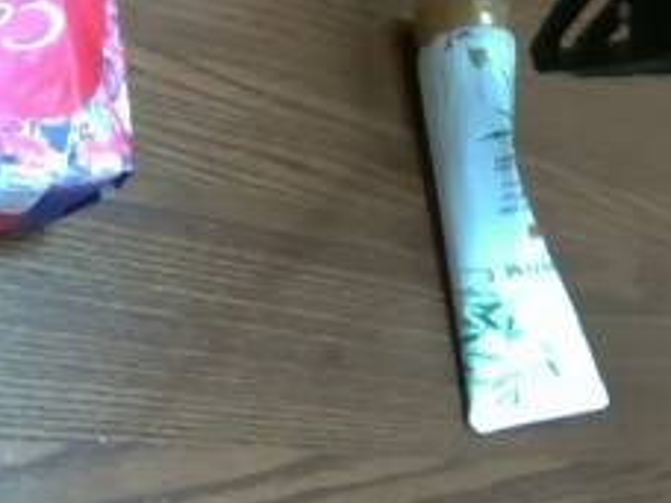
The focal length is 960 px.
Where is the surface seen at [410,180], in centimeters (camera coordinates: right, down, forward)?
(3.4, -3.4, 45.5)

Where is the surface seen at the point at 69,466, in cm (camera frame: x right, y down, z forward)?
(-8.7, 7.0, 30.8)

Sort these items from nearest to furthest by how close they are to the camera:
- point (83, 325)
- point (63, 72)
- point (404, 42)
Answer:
point (63, 72), point (83, 325), point (404, 42)

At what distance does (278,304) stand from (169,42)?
11.6 centimetres

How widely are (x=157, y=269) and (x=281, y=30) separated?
14.0cm

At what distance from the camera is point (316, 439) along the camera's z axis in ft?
1.230

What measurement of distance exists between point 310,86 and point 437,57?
0.063m

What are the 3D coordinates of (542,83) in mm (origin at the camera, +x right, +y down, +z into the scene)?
(117, -96, 551)

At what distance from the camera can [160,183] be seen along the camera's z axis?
363 mm

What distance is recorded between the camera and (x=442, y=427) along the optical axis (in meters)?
0.420

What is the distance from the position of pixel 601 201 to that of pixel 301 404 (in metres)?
0.257

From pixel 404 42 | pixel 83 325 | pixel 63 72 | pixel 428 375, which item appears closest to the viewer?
pixel 63 72

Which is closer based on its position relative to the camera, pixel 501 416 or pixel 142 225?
pixel 142 225

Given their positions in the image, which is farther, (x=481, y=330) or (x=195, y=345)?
(x=481, y=330)

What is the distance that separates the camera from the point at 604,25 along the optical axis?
384 mm

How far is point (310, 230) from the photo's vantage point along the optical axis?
1.329 ft

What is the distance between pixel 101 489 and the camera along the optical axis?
0.312 meters

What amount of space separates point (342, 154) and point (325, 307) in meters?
0.075

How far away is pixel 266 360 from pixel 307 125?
0.112 metres

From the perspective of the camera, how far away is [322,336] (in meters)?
0.392

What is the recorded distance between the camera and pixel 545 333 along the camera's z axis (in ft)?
1.447

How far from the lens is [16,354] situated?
307mm

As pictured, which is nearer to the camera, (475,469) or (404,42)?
(475,469)
